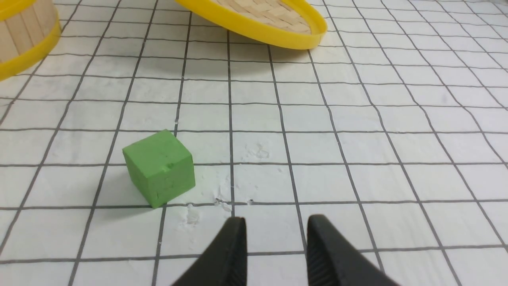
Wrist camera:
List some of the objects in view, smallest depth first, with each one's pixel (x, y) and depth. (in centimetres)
- green cube: [160, 167]; 23.4 cm
- yellow round tray: [29, 29]; 35.2 cm
- yellow round tray: [291, 24]; 45.9 cm

